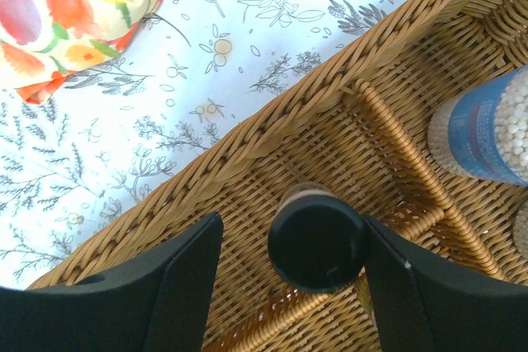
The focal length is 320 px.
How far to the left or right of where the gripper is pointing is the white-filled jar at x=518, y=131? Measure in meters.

That's 0.091 m to the right.

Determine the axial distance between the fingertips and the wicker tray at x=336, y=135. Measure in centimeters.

About 8.9 cm along the axis.

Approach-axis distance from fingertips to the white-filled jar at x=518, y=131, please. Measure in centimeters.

Looks like 1.3 cm.

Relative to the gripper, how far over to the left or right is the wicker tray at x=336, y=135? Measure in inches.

About 1.2 in to the right, I think.

